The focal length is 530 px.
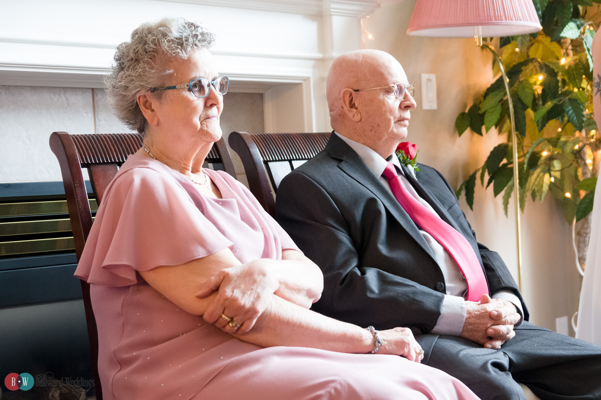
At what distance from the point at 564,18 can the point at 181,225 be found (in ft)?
6.36

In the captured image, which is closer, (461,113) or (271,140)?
(271,140)

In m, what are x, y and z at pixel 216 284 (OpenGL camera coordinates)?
(-0.16, -0.16, -1.00)

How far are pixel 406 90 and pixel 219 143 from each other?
23.7 inches

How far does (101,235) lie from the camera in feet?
3.43

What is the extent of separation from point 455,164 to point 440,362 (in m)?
1.46

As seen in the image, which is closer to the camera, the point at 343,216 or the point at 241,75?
the point at 343,216

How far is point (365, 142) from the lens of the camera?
1.65 meters

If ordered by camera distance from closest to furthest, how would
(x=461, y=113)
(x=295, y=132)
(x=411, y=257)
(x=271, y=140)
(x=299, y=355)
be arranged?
(x=299, y=355) → (x=411, y=257) → (x=271, y=140) → (x=295, y=132) → (x=461, y=113)

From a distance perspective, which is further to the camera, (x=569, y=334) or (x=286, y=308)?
(x=569, y=334)

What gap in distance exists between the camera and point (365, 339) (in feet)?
3.65

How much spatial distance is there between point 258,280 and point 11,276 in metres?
1.00

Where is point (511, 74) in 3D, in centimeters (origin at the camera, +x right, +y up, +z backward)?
(96, 57, -241)

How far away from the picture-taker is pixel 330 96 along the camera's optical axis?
1.72 metres

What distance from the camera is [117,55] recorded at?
1.23m

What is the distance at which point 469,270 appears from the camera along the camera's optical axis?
58.6 inches

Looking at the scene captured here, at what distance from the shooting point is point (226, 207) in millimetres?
1215

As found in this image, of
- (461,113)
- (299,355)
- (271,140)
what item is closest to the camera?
(299,355)

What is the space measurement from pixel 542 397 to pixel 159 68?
118cm

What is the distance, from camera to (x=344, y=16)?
84.5 inches

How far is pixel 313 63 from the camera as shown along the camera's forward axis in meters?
2.13

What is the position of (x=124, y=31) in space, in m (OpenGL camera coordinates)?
(-0.58, 0.55, -1.74)

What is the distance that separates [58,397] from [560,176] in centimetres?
221
